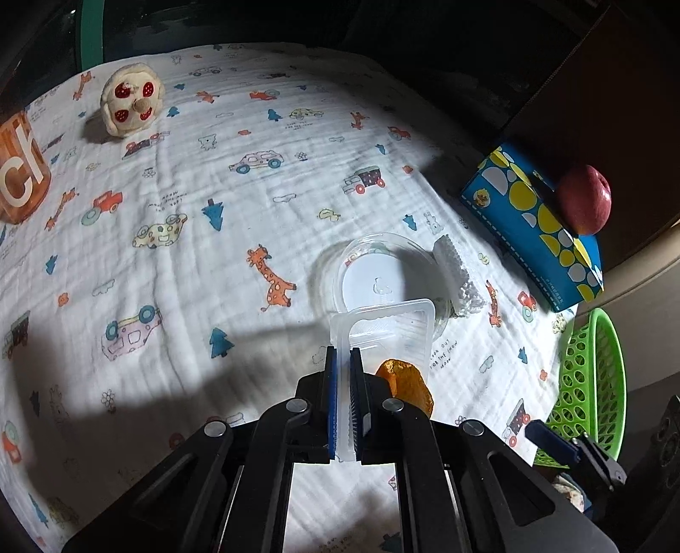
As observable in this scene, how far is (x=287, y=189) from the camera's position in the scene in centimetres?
21.4

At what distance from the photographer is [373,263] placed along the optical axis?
0.209 meters

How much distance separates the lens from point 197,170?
194 millimetres

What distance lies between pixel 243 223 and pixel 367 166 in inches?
5.92

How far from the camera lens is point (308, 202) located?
0.215 m

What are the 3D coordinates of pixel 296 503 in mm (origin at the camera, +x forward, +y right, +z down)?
(119, -27, 130)

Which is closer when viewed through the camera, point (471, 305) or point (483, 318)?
point (471, 305)

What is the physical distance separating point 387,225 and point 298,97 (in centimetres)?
24.4

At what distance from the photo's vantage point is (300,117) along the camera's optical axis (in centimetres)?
27.1

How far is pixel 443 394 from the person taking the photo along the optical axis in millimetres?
180

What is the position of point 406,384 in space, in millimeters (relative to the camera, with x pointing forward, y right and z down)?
(131, 36, 51)

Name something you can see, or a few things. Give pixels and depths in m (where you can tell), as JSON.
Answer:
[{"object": "orange peel", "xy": [406, 383], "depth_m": 0.132}, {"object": "plush toy", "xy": [130, 99]}, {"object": "clear round lid", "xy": [378, 272]}, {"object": "green basket", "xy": [591, 379]}, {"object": "orange jar", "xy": [21, 169]}, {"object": "clear plastic tray", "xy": [395, 328]}]

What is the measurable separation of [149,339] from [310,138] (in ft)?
0.823

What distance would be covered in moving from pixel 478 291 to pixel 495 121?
0.525m

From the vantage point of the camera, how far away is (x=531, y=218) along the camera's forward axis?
0.753ft

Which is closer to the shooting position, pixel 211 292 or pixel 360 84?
pixel 211 292

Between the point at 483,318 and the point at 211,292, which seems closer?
the point at 211,292

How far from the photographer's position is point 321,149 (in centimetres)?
25.2
